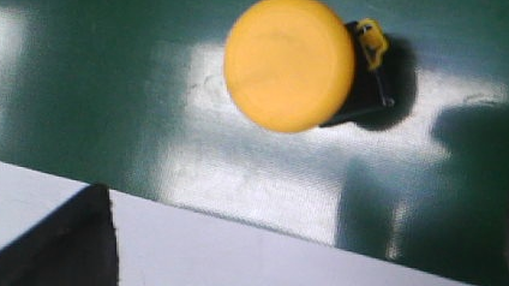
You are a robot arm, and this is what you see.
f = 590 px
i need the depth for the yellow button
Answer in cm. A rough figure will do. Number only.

16

